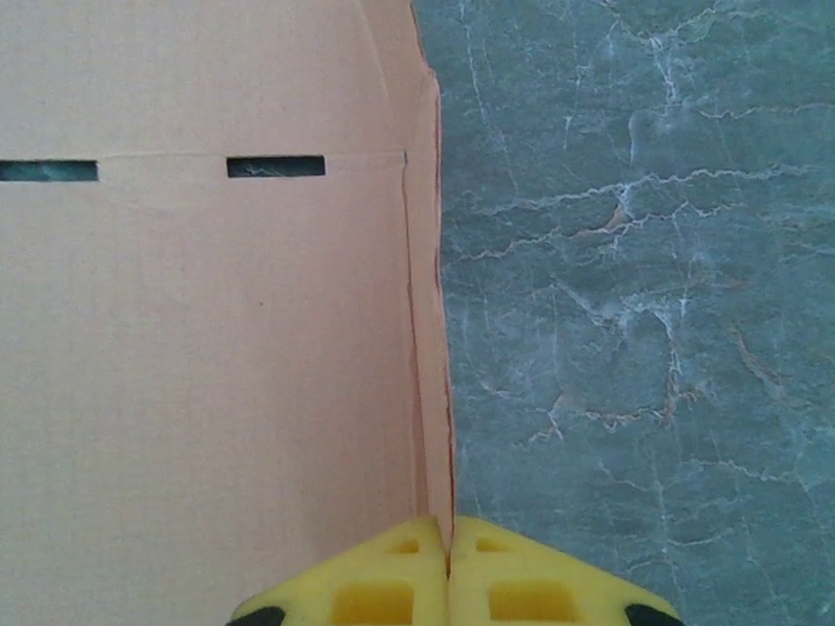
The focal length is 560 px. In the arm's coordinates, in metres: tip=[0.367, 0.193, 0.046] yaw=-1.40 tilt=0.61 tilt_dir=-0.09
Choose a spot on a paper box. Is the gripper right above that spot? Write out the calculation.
Paper box: at (220, 364)
Going straight down, the gripper lands at: (429, 513)
Error right in the picture ≈ -0.045 m
Error up in the picture ≈ 0.032 m
Picture right, in the arm's axes = (cos(yaw), sin(yaw)) = (cos(-1.40), sin(-1.40)) = (0.170, -0.985)
Picture up, in the arm's axes = (-sin(yaw), cos(yaw)) = (0.985, 0.170)
Move = error right × picture right + error up × picture up = -0.045 × (0.170, -0.985) + 0.032 × (0.985, 0.170) = (0.024, 0.050) m
Goal = tip + move = (0.367, 0.193) + (0.024, 0.050) = (0.391, 0.243) m
Length of the move = √(0.024² + 0.050²) = 0.055 m
Lined up (within 0.02 m)? 0.055 ≥ 0.02, so no
